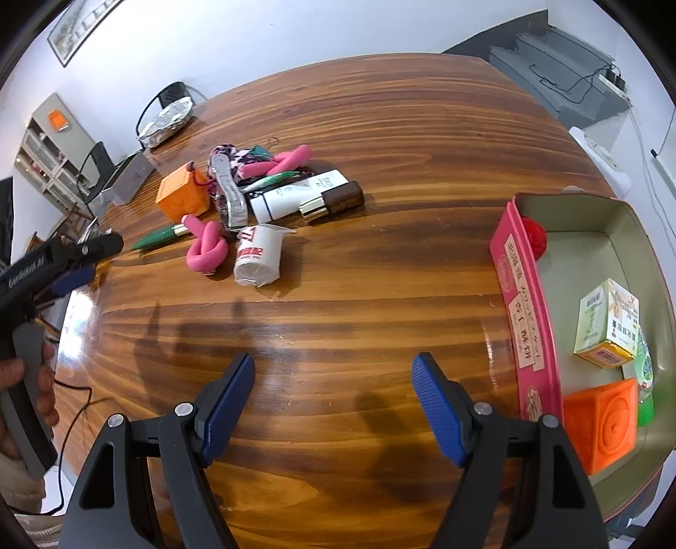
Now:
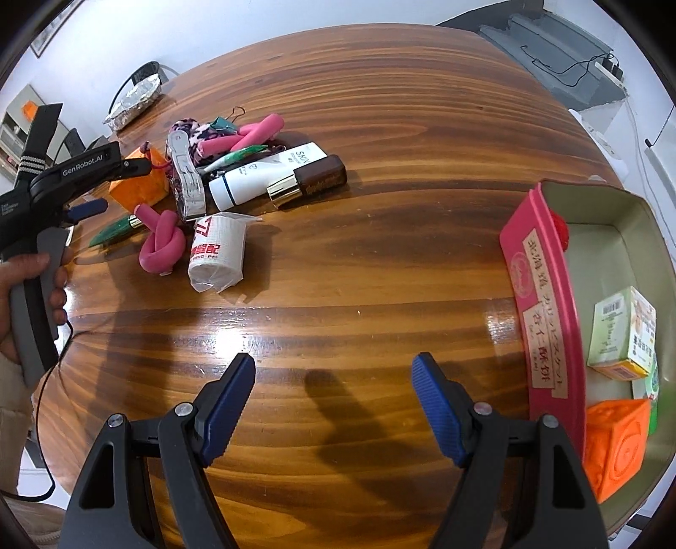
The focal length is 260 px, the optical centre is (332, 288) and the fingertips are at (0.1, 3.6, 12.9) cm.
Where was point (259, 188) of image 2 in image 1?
[293, 206]
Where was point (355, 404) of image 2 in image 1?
[368, 378]
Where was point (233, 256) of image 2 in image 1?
[273, 258]
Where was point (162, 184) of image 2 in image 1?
[204, 199]
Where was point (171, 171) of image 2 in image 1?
[214, 189]
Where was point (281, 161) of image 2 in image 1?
[310, 185]
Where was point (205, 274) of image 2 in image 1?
[248, 272]
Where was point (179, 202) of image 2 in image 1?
[222, 215]
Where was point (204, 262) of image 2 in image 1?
[249, 261]
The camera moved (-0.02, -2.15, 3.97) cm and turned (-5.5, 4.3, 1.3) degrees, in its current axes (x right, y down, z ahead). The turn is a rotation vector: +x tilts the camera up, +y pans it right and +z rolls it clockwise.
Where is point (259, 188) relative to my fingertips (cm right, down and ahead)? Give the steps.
In image 1: (293, 206)
Lens distortion: too large to triangulate
Depth by eye ≈ 18.4 cm
Right of the camera ≈ -5.6 cm
Down from the camera ≈ -7.7 cm
Offset = (right, down, depth) - fingertips = (-5.6, -7.7, 18.4) - (0.1, 3.6, 12.9) = (-5.7, -11.3, 5.5) cm
Between the fingers? no
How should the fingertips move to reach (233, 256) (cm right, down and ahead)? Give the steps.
In image 1: (273, 258)
Lens distortion: small
Corrected for the turn = (273, 258) rotated by (5.5, -4.3, -1.3) degrees = (250, 233)
Disparity in y = 233 - 256 = -23 px
Pixels from centre = 233 - 288 = -55 px
Depth = (focal length · move down - pixels from centre · move ahead) / disparity = (260 · (-2.15) - (-55) · 3.97) / (-23) = (-559 - (-218.35)) / (-23) = -340.65 / (-23) = 14.8 cm
Right of the camera ≈ -6.0 cm
Down from the camera ≈ -2.0 cm
Offset = (right, down, depth) - fingertips = (-6.0, -2.0, 14.8) - (0.1, 3.6, 12.9) = (-6.1, -5.6, 1.9) cm
Between the fingers? no
